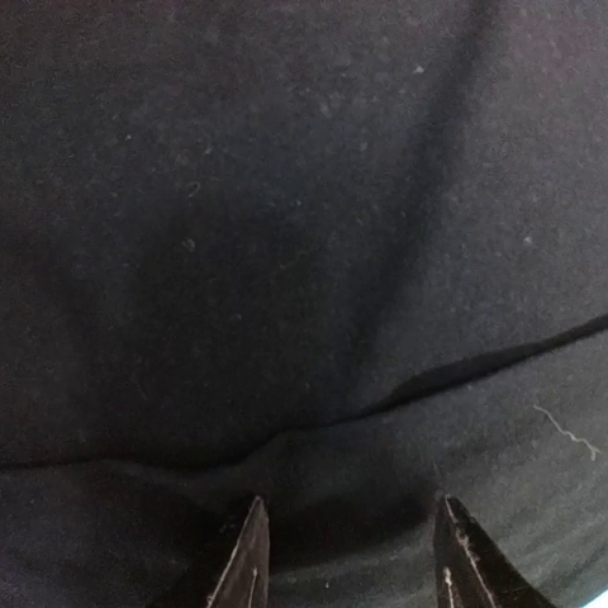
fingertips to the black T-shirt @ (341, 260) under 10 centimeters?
yes

